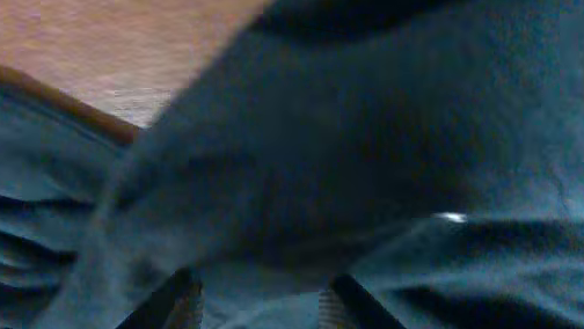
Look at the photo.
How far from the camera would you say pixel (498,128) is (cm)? 8.6
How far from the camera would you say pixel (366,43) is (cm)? 8.5
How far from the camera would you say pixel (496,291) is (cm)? 10.1
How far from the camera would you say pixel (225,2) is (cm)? 9.2
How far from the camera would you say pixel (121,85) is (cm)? 10.9
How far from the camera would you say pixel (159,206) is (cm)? 11.3
